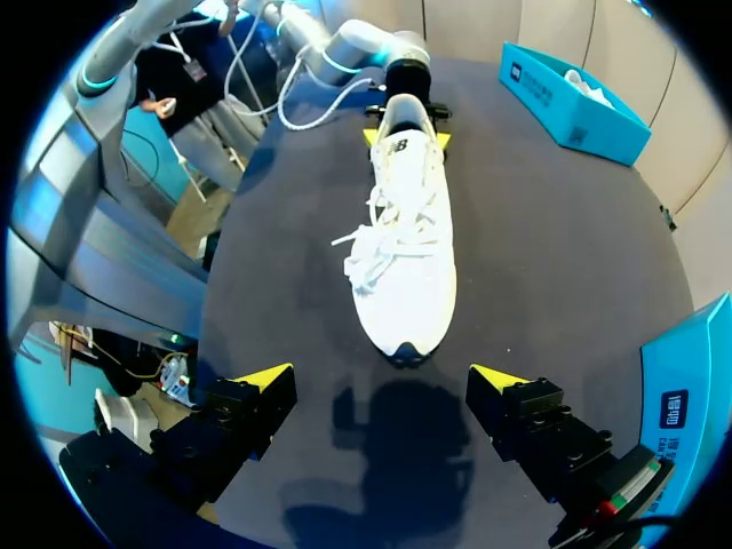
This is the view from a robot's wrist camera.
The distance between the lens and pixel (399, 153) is 8.0in.
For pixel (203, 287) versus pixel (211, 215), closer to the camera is pixel (203, 287).
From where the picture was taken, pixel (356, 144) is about 14.5in away.
